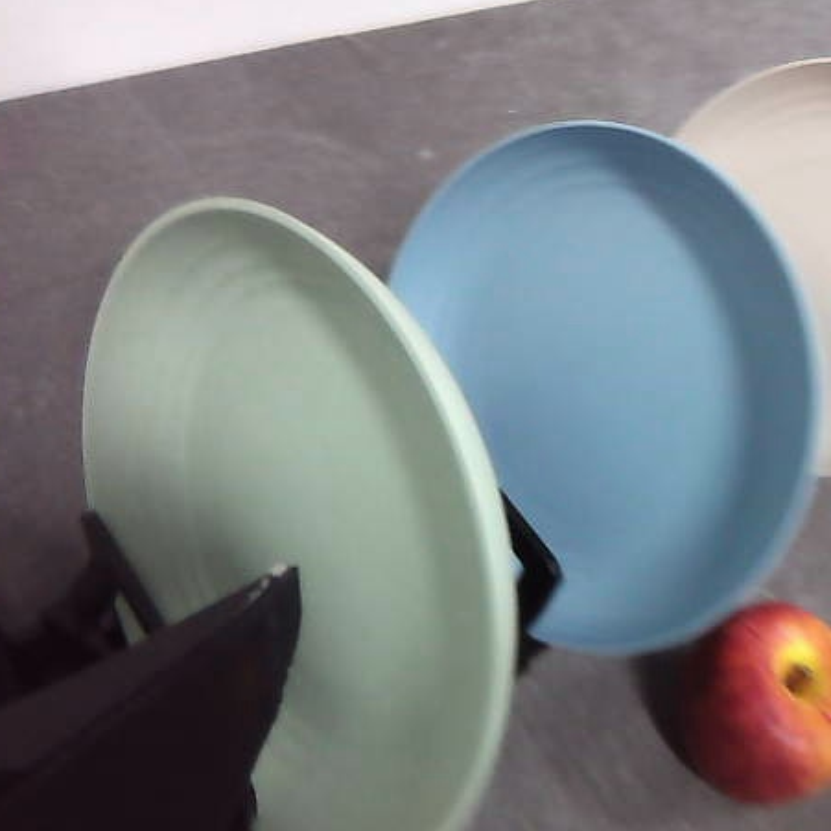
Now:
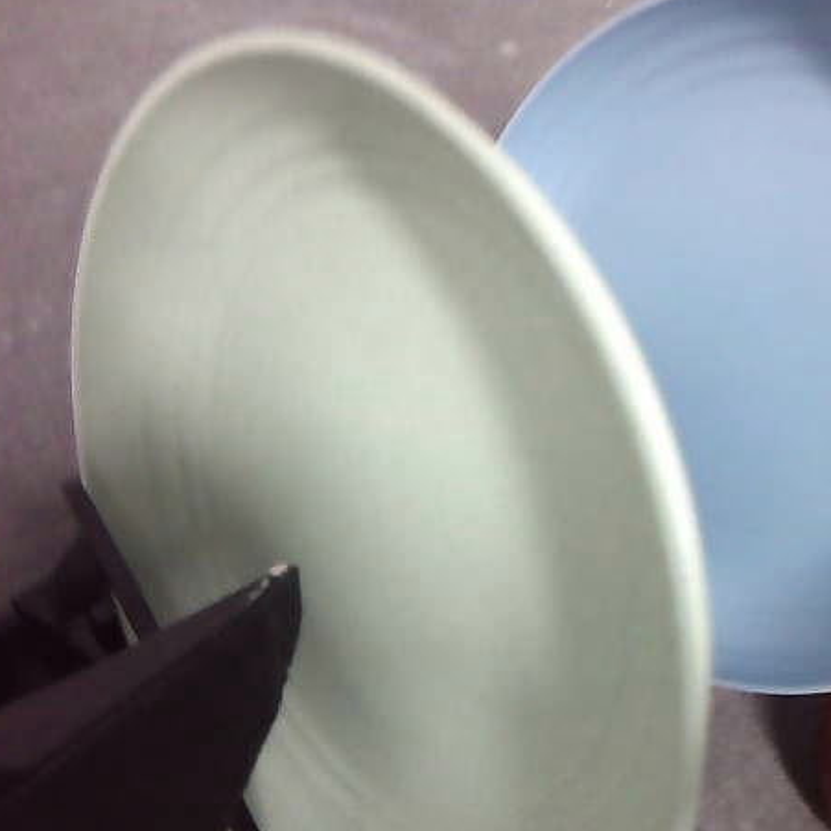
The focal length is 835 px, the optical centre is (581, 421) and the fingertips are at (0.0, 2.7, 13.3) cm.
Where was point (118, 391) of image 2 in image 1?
[119, 445]
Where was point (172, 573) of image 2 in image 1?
[167, 586]
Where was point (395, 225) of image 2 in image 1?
[318, 317]
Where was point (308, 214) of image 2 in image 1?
[257, 310]
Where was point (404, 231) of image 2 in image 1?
[324, 321]
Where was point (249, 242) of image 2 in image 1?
[214, 331]
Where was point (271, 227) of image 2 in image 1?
[230, 319]
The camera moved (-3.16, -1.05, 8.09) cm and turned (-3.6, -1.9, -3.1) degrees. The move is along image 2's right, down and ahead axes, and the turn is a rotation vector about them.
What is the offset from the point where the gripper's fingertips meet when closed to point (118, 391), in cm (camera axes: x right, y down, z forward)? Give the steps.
Match in image 1: (119, 445)
Lens distortion: small
Without the rotation = (119, 445) rotated by (3.6, 1.9, 3.1) degrees = (155, 369)
Disparity in x = 155 − 118 = 37 px
Pixels from centre = 155 − 581 = -426 px
Depth = (focal length × move right − pixels from centre × move ahead) ÷ disparity = (835 × (-3.16) − (-426) × 8.09) ÷ 37 = (-2638.6 − (-3446.34)) ÷ 37 = 807.74 ÷ 37 = 21.8 cm
Right of the camera = (x − centre x) × depth ÷ focal length = (118 − 581) × 21.8 ÷ 835 = -12.1 cm
Down from the camera = (y − centre y) × depth ÷ focal length = (391 − 421) × 21.8 ÷ 835 = -0.8 cm
Offset = (right, down, depth) − fingertips = (-12.1, -0.8, 21.8) − (0.0, 2.7, 13.3) = (-12.1, -3.5, 8.5) cm
If I closed now, would that point be between the fingertips? no
